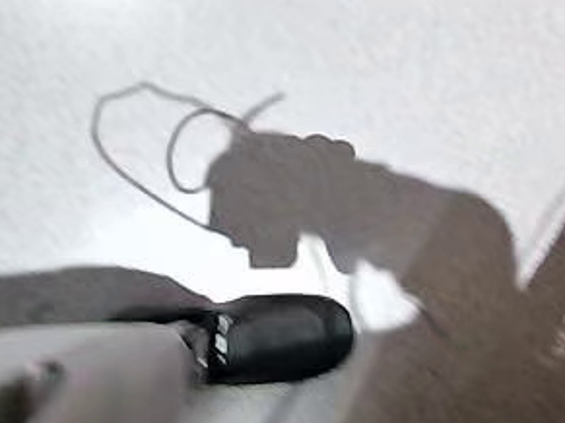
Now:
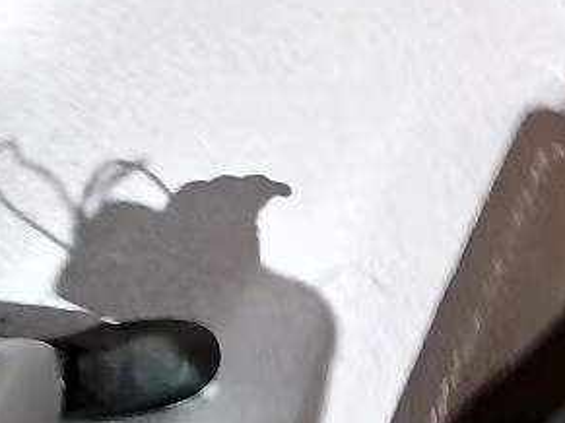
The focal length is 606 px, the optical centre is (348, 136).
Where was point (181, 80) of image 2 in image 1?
[250, 74]
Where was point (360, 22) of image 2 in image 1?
[450, 25]
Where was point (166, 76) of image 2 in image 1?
[234, 69]
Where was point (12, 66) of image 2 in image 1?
[83, 46]
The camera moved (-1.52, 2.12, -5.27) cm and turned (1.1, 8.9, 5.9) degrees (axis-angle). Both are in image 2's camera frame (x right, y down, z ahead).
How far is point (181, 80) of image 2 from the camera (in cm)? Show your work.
In image 1: (250, 74)
Lens distortion: small
Without the rotation = (250, 74) rotated by (-1.1, -8.9, -5.9) degrees = (145, 99)
Parallax in x = 145 − 181 = -36 px
Pixels from centre = 145 − 348 = -203 px
Depth = (focal length × move right − pixels from centre × move ahead) ÷ parallax = (606 × (-1.52) − (-203) × (-5.27)) ÷ (-36) = (-921.12 − 1069.81) ÷ (-36) = -1990.93 ÷ (-36) = 55.3 cm
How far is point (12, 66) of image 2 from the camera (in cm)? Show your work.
In image 1: (83, 46)
Lens distortion: small
Without the rotation = (83, 46) rotated by (-1.1, -8.9, -5.9) degrees = (-46, 86)
Parallax in x = -46 − 12 = -58 px
Pixels from centre = -46 − 348 = -394 px
Depth = (focal length × move right − pixels from centre × move ahead) ÷ parallax = (606 × (-1.52) − (-394) × (-5.27)) ÷ (-58) = (-921.12 − 2076.38) ÷ (-58) = -2997.5 ÷ (-58) = 51.7 cm
